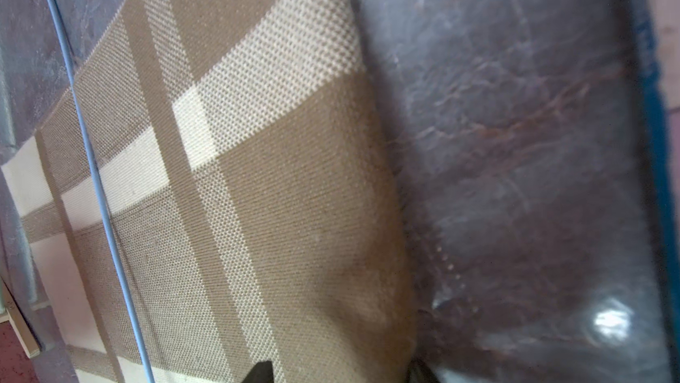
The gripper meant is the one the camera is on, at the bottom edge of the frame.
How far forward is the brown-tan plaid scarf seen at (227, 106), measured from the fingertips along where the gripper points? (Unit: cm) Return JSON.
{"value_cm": 5.9}
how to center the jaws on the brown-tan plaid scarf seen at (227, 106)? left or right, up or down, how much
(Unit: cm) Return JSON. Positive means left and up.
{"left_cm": 4.6, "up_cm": 7.8}
